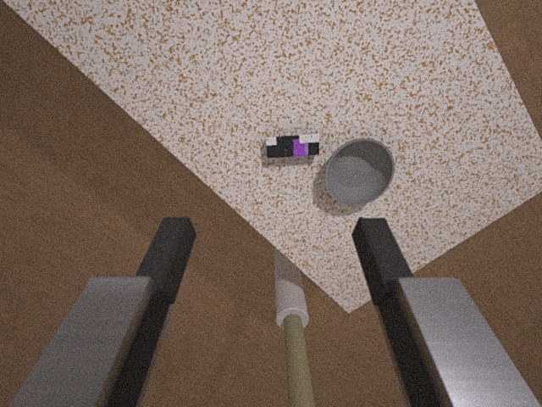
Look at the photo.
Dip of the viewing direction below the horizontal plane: 69°
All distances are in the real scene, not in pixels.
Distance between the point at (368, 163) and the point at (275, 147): 8 inches
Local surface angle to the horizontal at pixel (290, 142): 0°
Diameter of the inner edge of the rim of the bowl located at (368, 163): 5 inches
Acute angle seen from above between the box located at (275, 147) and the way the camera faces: 86°
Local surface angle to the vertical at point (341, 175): 90°
